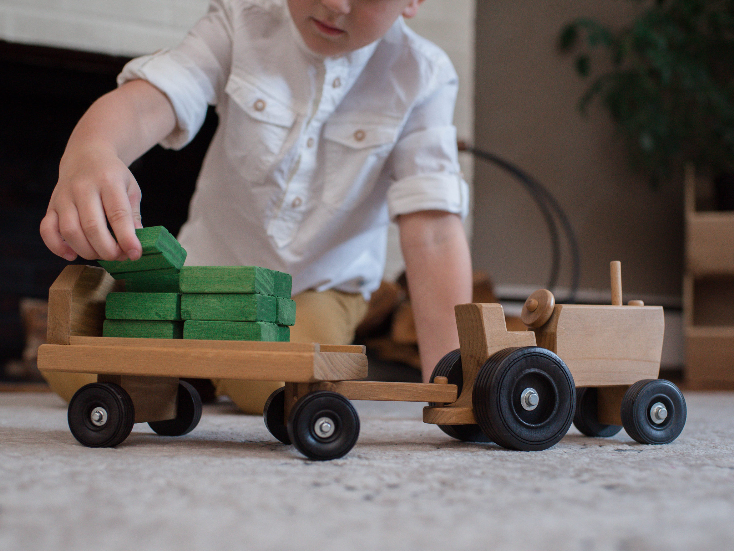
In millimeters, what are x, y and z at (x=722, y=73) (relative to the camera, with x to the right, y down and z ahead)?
(1296, -735, 2321)

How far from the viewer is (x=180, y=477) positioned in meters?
0.42

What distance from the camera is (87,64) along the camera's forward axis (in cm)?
173

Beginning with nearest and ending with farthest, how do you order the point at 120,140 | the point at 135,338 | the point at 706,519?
the point at 706,519 → the point at 135,338 → the point at 120,140

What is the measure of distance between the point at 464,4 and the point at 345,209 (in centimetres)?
128

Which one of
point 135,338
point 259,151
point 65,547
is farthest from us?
point 259,151

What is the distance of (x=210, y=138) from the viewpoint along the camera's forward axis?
6.22 ft

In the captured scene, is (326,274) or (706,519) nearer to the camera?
(706,519)

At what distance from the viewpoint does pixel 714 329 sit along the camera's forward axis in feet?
6.47

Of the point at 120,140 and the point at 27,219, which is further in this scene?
the point at 27,219

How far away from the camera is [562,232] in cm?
240

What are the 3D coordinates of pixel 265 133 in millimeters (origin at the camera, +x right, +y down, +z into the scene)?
(-156, -218, 976)

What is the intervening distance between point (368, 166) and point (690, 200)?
4.94ft

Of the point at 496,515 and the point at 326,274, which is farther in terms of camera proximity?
the point at 326,274

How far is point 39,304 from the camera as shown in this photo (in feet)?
5.71

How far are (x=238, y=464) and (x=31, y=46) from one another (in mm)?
1590

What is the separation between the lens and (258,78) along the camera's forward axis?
95 centimetres

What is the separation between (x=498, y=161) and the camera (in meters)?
1.71

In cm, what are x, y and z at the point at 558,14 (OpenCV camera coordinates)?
(72, -98, 239)

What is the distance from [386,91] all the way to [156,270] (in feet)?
1.86

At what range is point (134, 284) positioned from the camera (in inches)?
23.7

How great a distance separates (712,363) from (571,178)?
837mm

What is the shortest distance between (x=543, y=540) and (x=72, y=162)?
0.53m
